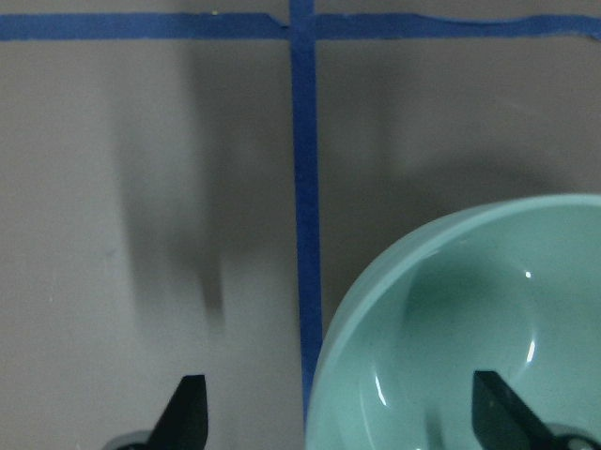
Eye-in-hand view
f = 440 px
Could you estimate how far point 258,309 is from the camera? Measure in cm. The camera is 18.6 cm from point 258,309.
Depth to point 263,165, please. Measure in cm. 17.5 cm, roughly.
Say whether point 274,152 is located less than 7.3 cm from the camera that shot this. nope
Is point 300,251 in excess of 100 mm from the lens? yep
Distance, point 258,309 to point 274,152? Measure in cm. Straight line: 6.7 cm.
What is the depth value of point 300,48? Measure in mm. The camera is 167 mm from point 300,48.
